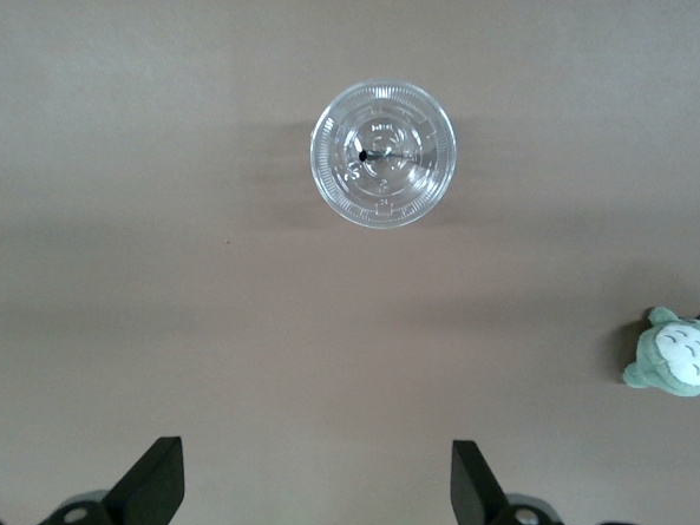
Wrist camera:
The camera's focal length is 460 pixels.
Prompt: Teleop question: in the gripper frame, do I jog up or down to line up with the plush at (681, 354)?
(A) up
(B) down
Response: B

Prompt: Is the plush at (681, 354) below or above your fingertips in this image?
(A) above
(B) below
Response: A

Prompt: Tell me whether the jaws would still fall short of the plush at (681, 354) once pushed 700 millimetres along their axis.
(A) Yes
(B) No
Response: B

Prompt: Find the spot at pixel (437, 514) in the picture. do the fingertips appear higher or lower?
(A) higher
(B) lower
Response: A

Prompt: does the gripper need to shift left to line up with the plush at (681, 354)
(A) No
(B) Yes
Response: A

